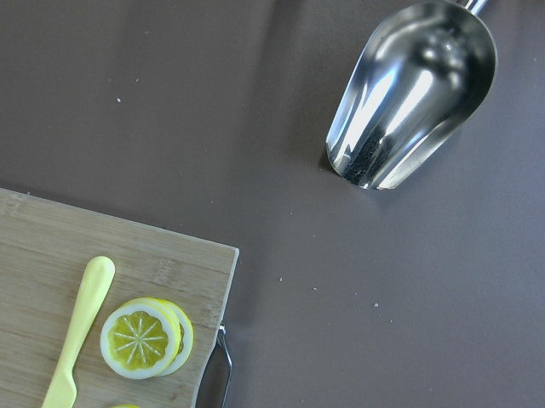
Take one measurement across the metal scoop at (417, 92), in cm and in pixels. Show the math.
Physical size ≈ 9.5 cm
Edges: (368, 43), (454, 129)
Size in the image = sqrt((454 - 368)^2 + (129 - 43)^2) = 122 px
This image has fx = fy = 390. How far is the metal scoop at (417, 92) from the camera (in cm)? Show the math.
Distance from the camera = focal length * physical size / size in the image = 390 * 9.5 / 122 = 30.4 cm
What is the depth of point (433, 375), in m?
0.321
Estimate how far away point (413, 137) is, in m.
0.312
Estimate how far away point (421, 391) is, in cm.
32.0
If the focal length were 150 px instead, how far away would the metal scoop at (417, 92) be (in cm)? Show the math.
Distance from the camera = focal length * physical size / size in the image = 150 * 9.5 / 122 = 11.7 cm
